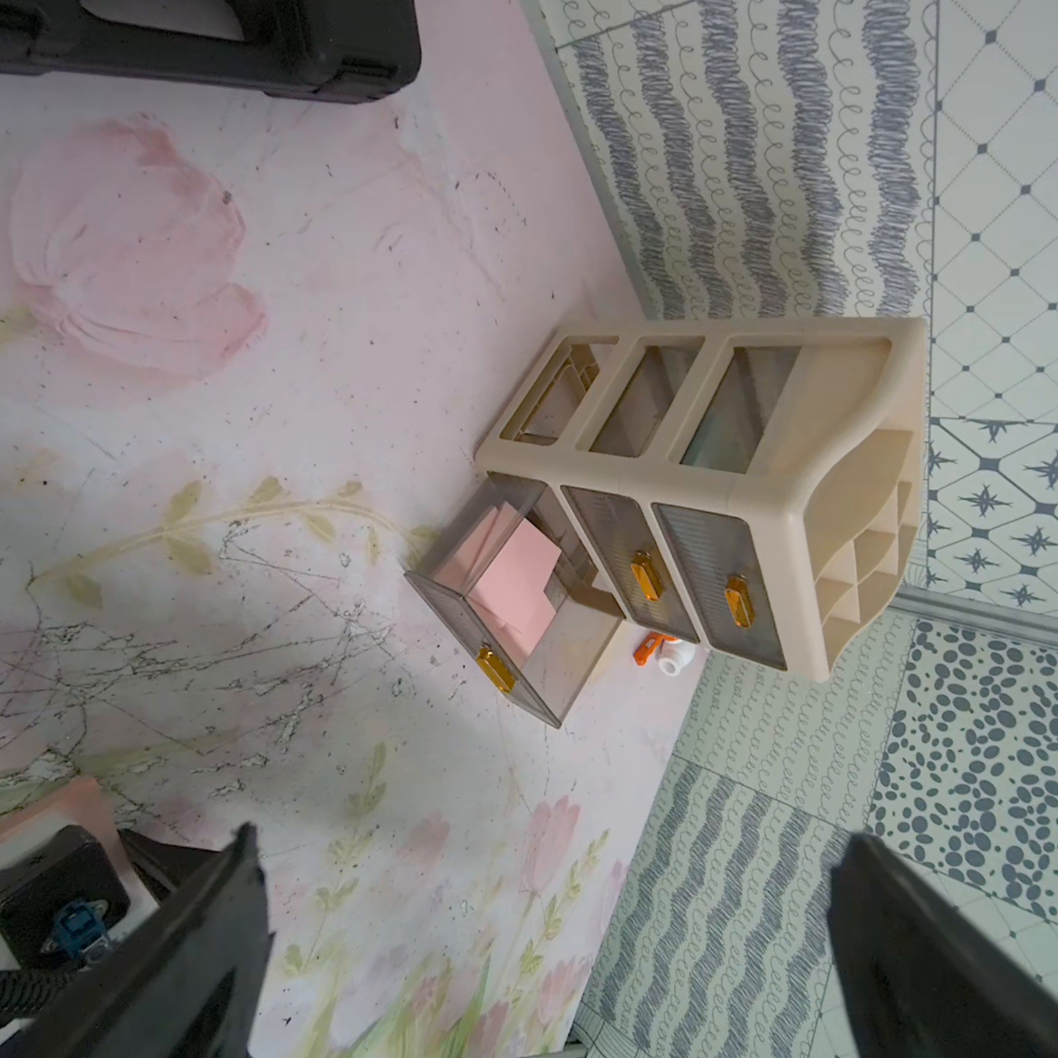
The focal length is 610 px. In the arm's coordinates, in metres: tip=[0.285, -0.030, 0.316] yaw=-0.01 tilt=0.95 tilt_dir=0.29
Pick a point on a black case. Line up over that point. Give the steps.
Black case: at (331, 51)
Going straight down, the gripper lands at: (13, 553)
Gap right in the image ≈ 0.133 m
Gap up in the image ≈ 0.211 m
Image right, in the arm's axes = (cos(yaw), sin(yaw)) = (cos(-0.01), sin(-0.01)) = (1.000, -0.010)
Image up, in the arm's axes = (-sin(yaw), cos(yaw)) = (0.010, 1.000)
Move = gap right * image right + gap up * image up = 0.133 * (1.000, -0.010) + 0.211 * (0.010, 1.000) = (0.135, 0.210) m
New position = tip + move = (0.285, -0.030) + (0.135, 0.210) = (0.420, 0.180) m
Length of the move = sqrt(0.135^2 + 0.210^2) = 0.250 m
Lined up to begin with (within 0.02 m)? 0.250 >= 0.02, so no
